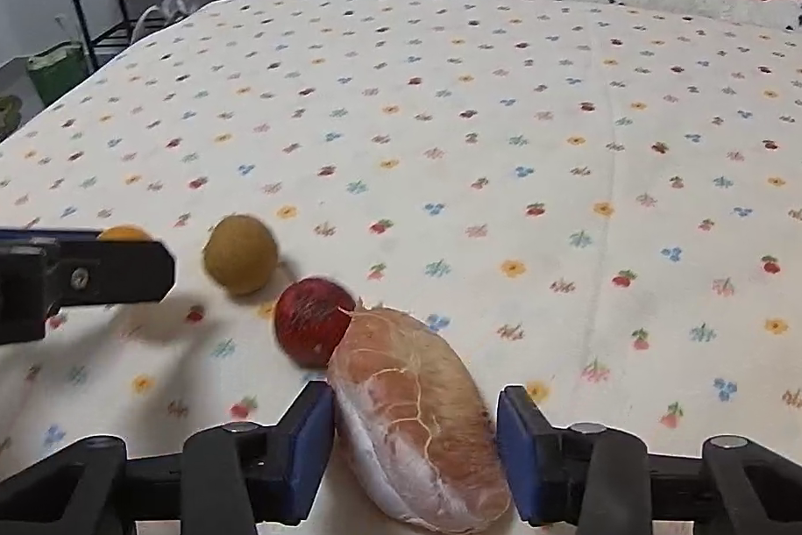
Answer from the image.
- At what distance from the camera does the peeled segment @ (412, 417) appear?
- Its depth is about 12.7 cm.
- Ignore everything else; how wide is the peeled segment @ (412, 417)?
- Somewhere near 3.1 cm.
